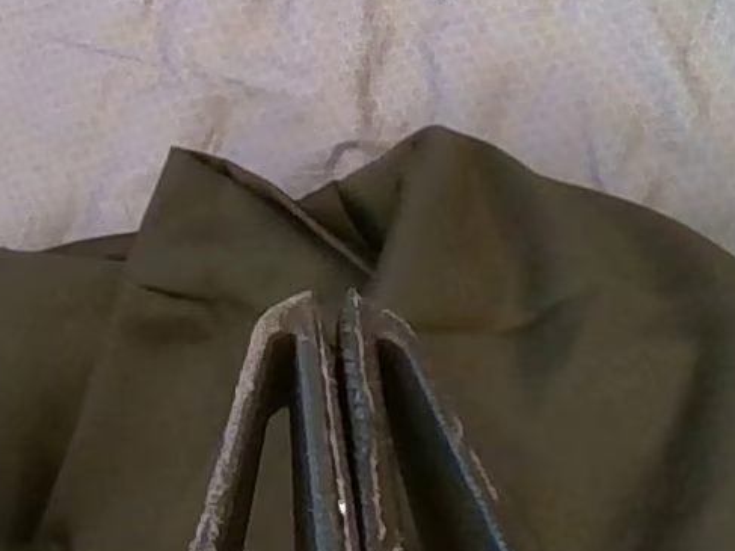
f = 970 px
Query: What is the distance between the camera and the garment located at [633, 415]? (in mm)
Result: Approx. 336 millimetres.
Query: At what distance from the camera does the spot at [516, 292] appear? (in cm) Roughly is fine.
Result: Approx. 37 centimetres.
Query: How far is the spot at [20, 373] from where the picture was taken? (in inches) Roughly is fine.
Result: Approx. 17 inches.
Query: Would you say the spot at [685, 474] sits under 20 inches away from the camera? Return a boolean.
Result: True
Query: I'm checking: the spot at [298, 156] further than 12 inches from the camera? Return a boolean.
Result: True
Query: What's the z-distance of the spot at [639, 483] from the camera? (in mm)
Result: Approx. 324 millimetres.
